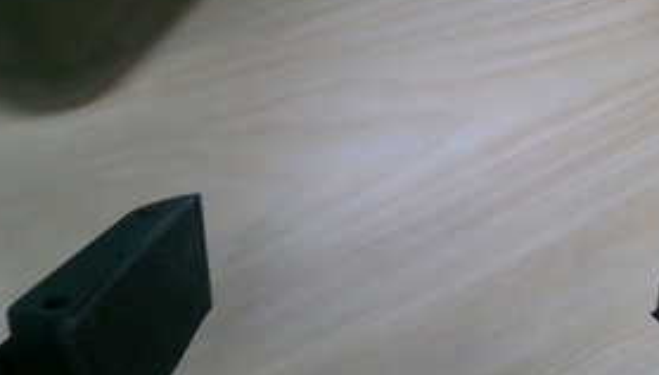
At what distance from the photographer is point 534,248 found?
5.61 inches

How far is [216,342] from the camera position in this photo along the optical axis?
128 millimetres

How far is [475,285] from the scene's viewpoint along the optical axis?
136 millimetres

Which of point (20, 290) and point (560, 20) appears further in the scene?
point (560, 20)

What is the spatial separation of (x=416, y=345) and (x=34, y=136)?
123mm

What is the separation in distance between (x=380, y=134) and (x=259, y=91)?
0.04 m

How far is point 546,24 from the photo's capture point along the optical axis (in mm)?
192

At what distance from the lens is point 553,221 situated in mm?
147

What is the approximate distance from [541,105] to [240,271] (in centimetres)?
11.3

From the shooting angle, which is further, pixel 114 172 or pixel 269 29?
pixel 269 29

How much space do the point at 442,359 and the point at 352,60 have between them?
0.338 ft

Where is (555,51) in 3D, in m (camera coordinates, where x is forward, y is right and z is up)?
(0.185, 0.085, 0.051)

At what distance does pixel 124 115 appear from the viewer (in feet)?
0.53

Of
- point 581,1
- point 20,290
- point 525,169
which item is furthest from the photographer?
point 581,1

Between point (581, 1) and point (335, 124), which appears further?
point (581, 1)

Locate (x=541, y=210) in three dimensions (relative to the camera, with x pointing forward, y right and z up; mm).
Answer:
(149, 64, -7)

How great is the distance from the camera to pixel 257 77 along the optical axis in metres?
0.17

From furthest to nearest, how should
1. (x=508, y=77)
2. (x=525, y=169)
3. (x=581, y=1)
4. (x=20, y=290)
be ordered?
(x=581, y=1), (x=508, y=77), (x=525, y=169), (x=20, y=290)

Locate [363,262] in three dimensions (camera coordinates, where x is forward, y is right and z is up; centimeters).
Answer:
(13.9, 1.0, -2.0)

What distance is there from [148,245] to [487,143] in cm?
11.5

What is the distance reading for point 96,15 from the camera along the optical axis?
0.544ft

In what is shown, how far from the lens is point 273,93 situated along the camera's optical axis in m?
0.17

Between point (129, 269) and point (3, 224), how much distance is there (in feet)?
0.29
